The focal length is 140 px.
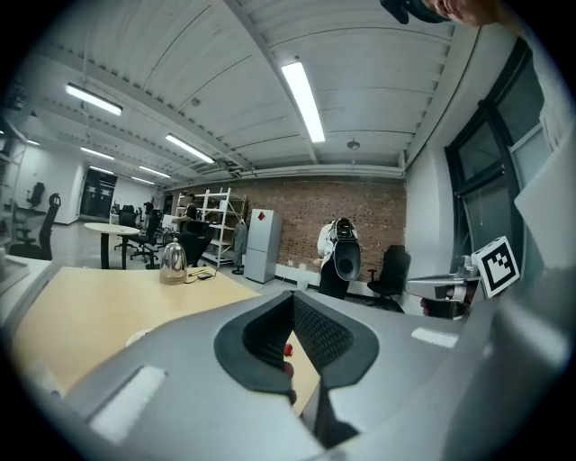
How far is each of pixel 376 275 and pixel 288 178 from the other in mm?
2943

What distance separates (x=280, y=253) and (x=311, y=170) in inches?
78.20

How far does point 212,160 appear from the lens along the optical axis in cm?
268.1

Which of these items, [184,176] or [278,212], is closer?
[278,212]

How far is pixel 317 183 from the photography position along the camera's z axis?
2.99m

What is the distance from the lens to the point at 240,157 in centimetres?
311.6

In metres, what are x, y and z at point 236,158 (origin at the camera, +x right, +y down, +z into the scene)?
(-1.304, -1.661, 2.975)

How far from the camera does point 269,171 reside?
3.03 m

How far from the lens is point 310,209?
9.833ft

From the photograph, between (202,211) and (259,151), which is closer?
(259,151)

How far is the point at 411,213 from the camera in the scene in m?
1.96

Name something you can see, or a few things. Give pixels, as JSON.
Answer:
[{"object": "strawberry", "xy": [288, 348]}]

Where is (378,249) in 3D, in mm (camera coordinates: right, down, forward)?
(1739, 467, 2375)

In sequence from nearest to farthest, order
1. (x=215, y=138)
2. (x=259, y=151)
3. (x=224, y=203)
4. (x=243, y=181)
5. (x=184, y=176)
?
(x=215, y=138), (x=259, y=151), (x=224, y=203), (x=243, y=181), (x=184, y=176)

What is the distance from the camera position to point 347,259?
149.7 centimetres

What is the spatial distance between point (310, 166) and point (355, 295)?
2758 millimetres

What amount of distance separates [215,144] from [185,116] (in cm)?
83.8

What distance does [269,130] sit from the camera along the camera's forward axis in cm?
213.2
